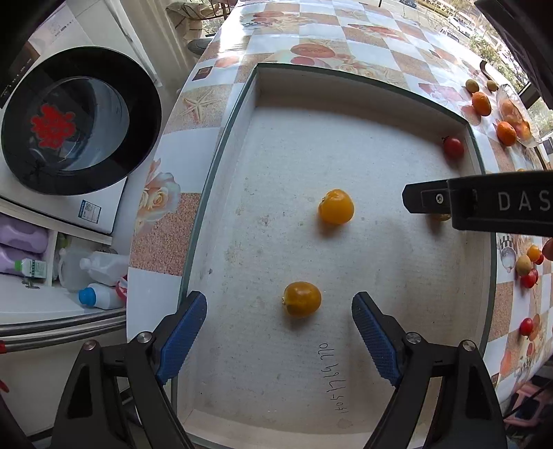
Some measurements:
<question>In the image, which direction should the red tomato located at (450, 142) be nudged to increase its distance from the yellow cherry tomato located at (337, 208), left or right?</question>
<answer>right</answer>
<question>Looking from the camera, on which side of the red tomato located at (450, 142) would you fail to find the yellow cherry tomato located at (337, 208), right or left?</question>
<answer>right</answer>
